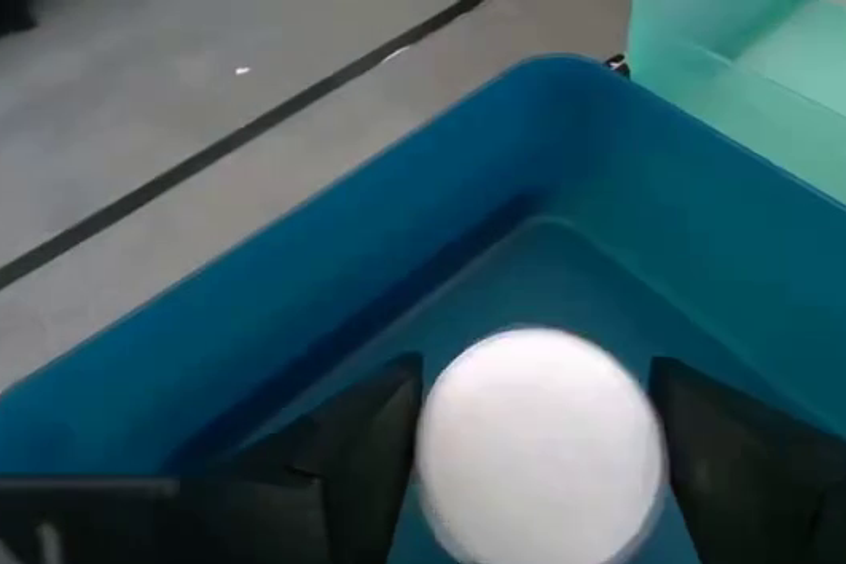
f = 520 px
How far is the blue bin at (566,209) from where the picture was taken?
Approximately 208 millimeters.
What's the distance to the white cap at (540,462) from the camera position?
Roughly 91 millimeters.
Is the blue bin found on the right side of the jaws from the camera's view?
Yes.
